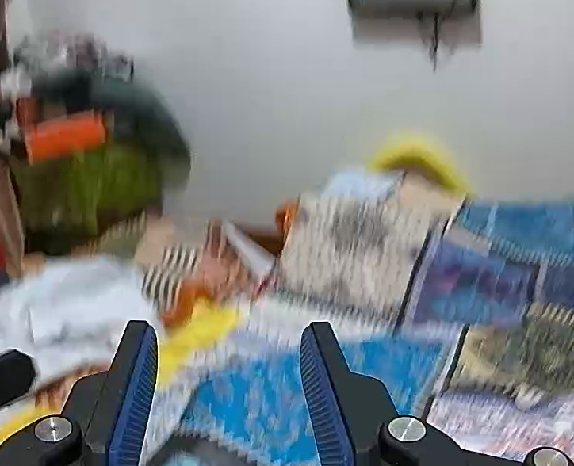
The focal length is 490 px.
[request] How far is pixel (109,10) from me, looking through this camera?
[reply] 176.3 centimetres
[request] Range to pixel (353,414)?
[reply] 8.5 centimetres
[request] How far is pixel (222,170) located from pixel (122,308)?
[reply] 98.9 centimetres
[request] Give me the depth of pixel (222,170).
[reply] 186.8 centimetres
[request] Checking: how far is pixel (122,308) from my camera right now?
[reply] 96.8 centimetres
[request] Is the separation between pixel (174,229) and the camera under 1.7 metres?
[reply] Yes
